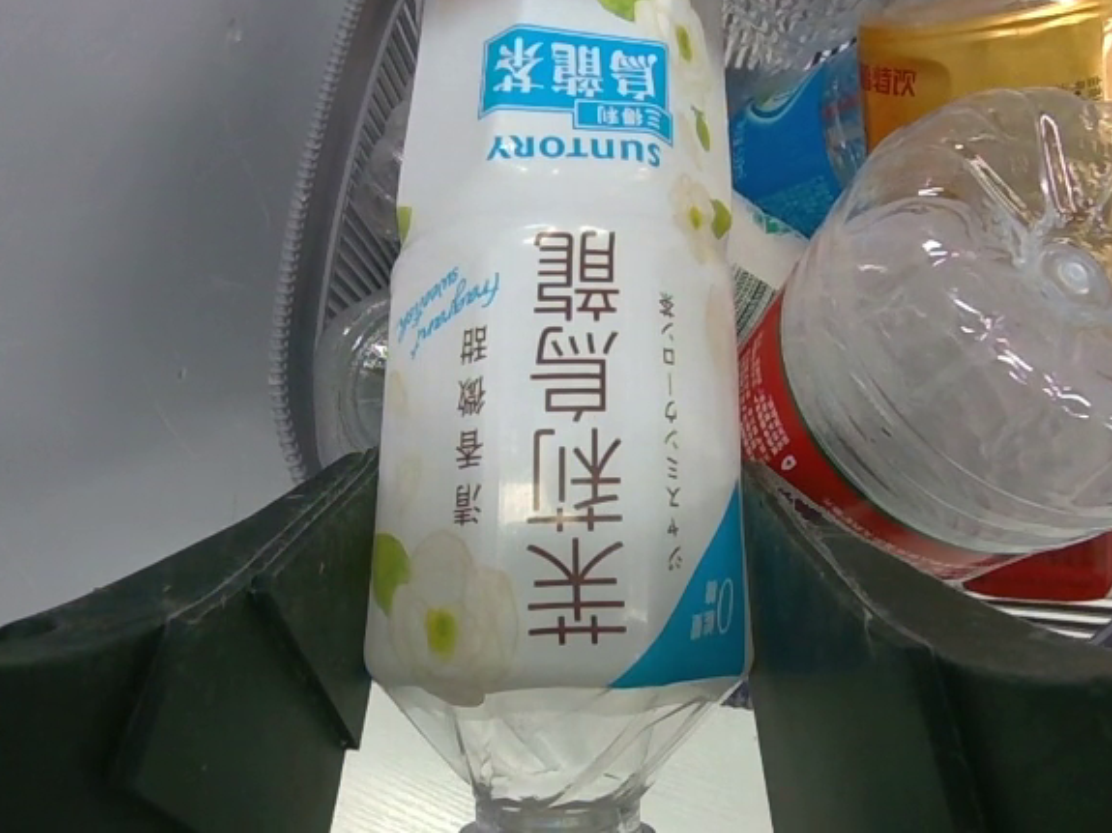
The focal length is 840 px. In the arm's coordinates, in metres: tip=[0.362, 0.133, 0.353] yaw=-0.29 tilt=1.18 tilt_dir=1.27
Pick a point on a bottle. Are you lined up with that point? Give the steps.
Bottle: pixel (557, 611)
Where the gripper would land, going straight down: (562, 471)
Gap right in the picture ≈ 0.000 m
Gap up in the picture ≈ -0.025 m
Picture right, in the arm's axes = (cos(yaw), sin(yaw)) = (cos(-0.29), sin(-0.29)) = (0.958, -0.286)
Picture up, in the arm's axes = (-sin(yaw), cos(yaw)) = (0.286, 0.958)
Move = gap right × picture right + gap up × picture up = 0.000 × (0.958, -0.286) + (-0.025) × (0.286, 0.958) = (-0.007, -0.024) m
Goal = tip + move = (0.362, 0.133) + (-0.007, -0.024) = (0.355, 0.109) m
Distance to move = √((-0.007)² + (-0.024)²) = 0.025 m
Lined up (within 0.02 m)? 0.025 ≥ 0.02, so no
